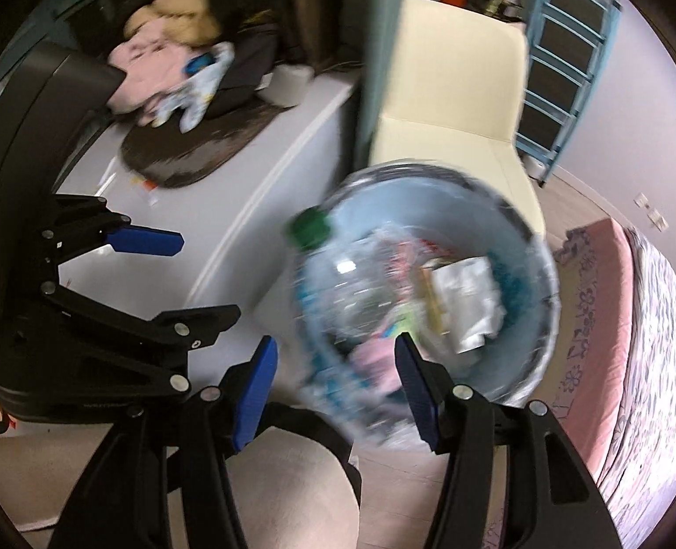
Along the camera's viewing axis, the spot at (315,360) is 0.184 m out.
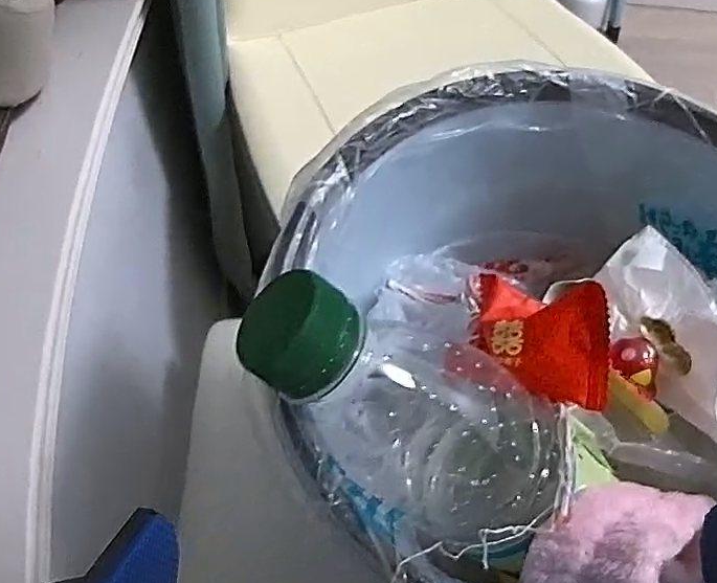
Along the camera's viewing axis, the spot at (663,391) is 0.246 m out.
